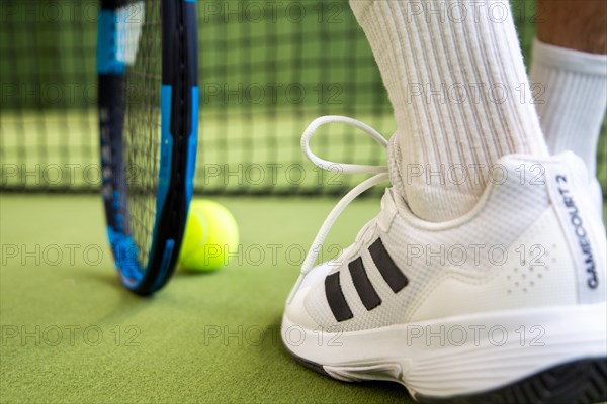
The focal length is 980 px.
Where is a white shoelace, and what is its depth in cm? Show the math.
Location: (344, 170)
Edge pixels: (306, 273), (354, 119)
Apparent span = sqrt((354 - 306)^2 + (273 - 119)^2) = 161 px
Actual span ≈ 11.7 cm
Depth = focal length * actual span / apparent span = 980 * 11.7 / 161 = 71.2 cm
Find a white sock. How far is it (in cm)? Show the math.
Location: (571, 99)
Edge pixels: (558, 46), (593, 177)
Apparent span = sqrt((593 - 558)^2 + (177 - 46)^2) = 136 px
Actual span ≈ 11.6 cm
Depth = focal length * actual span / apparent span = 980 * 11.6 / 136 = 83.6 cm
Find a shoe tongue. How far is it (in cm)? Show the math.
Location: (395, 166)
Edge pixels: (393, 134), (404, 199)
Apparent span = sqrt((404 - 393)^2 + (199 - 134)^2) = 66 px
Actual span ≈ 4.4 cm
Depth = focal length * actual span / apparent span = 980 * 4.4 / 66 = 65.3 cm
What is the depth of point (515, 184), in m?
0.589
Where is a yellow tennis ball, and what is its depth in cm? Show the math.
Location: (208, 236)
Edge pixels: (200, 270), (215, 202)
Apparent span = sqrt((215 - 200)^2 + (270 - 202)^2) = 70 px
Actual span ≈ 7.1 cm
Depth = focal length * actual span / apparent span = 980 * 7.1 / 70 = 99.4 cm
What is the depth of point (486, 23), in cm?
60.5
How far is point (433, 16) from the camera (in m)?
0.608
